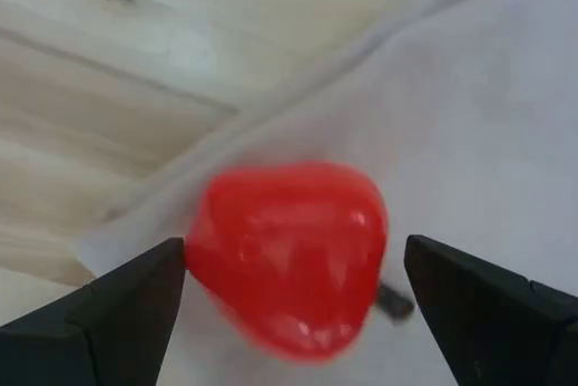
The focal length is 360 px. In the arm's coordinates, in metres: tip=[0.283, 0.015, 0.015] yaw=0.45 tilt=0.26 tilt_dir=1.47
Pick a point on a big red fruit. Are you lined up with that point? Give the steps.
Big red fruit: at (287, 256)
Where the gripper would land: (296, 247)
Gap right in the image: about -0.005 m
Gap up in the image: about 0.001 m
Image right, in the arm's axes = (cos(yaw), sin(yaw)) = (cos(0.45), sin(0.45)) = (0.900, 0.435)
Image up, in the arm's axes = (-sin(yaw), cos(yaw)) = (-0.435, 0.900)
Move = gap right * image right + gap up * image up = -0.005 * (0.900, 0.435) + 0.001 * (-0.435, 0.900) = (-0.005, -0.001) m
Goal = tip + move = (0.283, 0.015) + (-0.005, -0.001) = (0.278, 0.014) m
Length of the move = sqrt((-0.005)^2 + (-0.001)^2) = 0.005 m
Lined up (within 0.02 m)? 0.005 < 0.02, so yes
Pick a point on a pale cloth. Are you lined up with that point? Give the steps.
Pale cloth: at (507, 117)
Where the gripper would land: (296, 247)
Gap right in the image: about 0.091 m
Gap up in the image: about 0.041 m
Image right, in the arm's axes = (cos(yaw), sin(yaw)) = (cos(0.45), sin(0.45)) = (0.900, 0.435)
Image up, in the arm's axes = (-sin(yaw), cos(yaw)) = (-0.435, 0.900)
Move = gap right * image right + gap up * image up = 0.091 * (0.900, 0.435) + 0.041 * (-0.435, 0.900) = (0.064, 0.076) m
Goal = tip + move = (0.283, 0.015) + (0.064, 0.076) = (0.347, 0.091) m
Length of the move = sqrt(0.064^2 + 0.076^2) = 0.099 m
Lined up (within 0.02 m)? 0.099 >= 0.02, so no
